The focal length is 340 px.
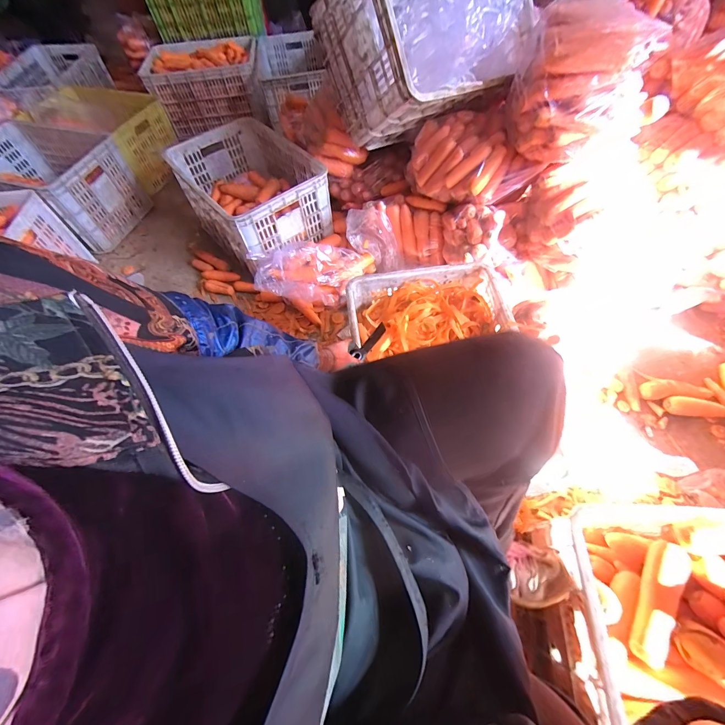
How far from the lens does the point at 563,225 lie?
32.24 inches

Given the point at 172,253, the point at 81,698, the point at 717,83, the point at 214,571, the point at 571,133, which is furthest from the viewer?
the point at 172,253

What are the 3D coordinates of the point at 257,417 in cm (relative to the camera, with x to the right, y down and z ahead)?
(-6.4, 3.3, 20.5)

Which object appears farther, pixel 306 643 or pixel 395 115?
pixel 395 115

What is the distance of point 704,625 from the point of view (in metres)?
0.50

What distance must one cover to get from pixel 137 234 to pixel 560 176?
1.56 m

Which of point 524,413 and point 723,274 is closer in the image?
point 524,413

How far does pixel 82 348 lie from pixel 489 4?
998 mm

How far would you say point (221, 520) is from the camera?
0.17 meters

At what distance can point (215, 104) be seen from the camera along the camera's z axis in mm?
1639

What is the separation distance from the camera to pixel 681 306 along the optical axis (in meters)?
1.04

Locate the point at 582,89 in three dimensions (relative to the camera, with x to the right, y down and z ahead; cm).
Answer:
(46.4, -57.6, 70.9)

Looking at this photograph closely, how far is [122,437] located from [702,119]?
145.8 cm

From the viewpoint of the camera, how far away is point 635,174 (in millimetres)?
898

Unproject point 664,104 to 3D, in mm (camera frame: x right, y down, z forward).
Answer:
(666, -568, 740)

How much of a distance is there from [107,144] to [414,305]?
1.32 metres

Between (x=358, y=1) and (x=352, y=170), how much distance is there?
0.45 meters

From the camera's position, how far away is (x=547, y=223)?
843 millimetres

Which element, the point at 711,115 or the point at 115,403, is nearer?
the point at 115,403

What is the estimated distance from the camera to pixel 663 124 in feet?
3.20

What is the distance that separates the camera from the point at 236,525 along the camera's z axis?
18.0cm

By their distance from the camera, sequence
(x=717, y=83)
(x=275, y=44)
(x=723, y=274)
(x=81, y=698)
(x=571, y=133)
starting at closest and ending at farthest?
(x=81, y=698) < (x=571, y=133) < (x=717, y=83) < (x=723, y=274) < (x=275, y=44)

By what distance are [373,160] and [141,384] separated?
118.9 centimetres
